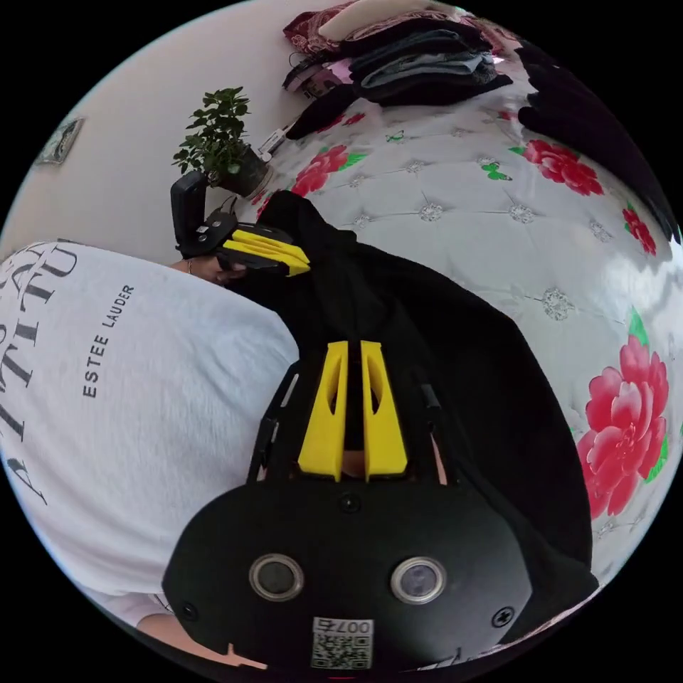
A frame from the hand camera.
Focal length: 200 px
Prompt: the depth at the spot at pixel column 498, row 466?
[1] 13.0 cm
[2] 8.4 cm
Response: [1] 13.0 cm

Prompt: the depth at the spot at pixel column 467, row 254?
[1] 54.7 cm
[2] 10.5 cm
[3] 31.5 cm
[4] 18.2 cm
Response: [4] 18.2 cm

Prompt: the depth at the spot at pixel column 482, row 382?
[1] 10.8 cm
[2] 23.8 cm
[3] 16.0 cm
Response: [3] 16.0 cm

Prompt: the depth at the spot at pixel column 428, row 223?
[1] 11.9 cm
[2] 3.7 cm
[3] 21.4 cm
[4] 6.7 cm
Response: [3] 21.4 cm

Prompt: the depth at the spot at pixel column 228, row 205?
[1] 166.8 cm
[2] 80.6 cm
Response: [2] 80.6 cm

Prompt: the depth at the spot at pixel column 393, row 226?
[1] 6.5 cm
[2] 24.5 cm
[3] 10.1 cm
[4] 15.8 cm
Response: [2] 24.5 cm

